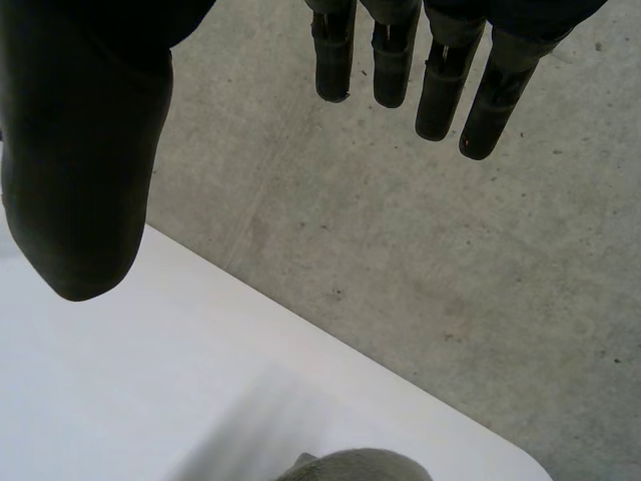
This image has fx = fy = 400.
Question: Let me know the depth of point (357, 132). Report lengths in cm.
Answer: The depth of point (357, 132) is 65.9 centimetres.

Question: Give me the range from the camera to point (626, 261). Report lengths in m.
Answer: Along the camera's viewing axis, point (626, 261) is 0.586 metres out.

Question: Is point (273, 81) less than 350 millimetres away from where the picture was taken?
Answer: No.

